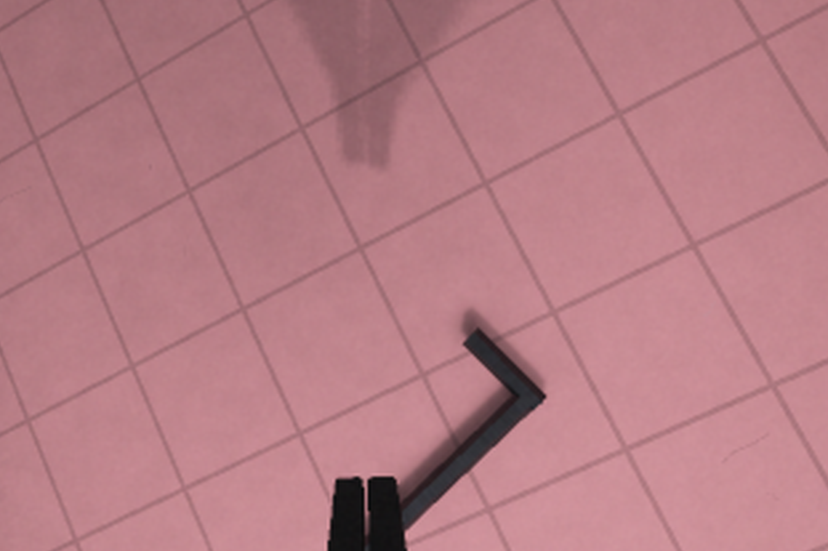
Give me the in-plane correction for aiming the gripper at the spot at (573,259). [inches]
2.0 inches to the right, 0.3 inches up
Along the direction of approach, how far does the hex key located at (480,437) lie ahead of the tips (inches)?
~1.7 inches
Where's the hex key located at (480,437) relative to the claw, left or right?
right
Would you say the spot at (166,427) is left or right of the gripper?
left
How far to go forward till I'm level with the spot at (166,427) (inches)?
~2.4 inches
